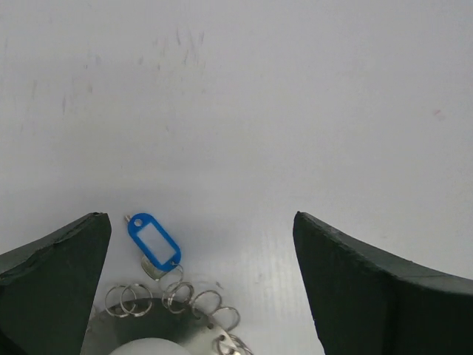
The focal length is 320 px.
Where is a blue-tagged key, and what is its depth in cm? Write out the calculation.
Position in the image: (160, 248)
Edge pixels: (143, 213), (166, 272)
Size in the image = sqrt((166 - 143)^2 + (272 - 213)^2) = 63 px
Real size ≈ 4.8 cm
Depth = focal length * real size / size in the image = 320 * 4.8 / 63 = 24.4 cm
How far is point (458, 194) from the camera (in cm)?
26.0
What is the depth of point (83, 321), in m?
0.12
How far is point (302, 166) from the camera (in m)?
0.26
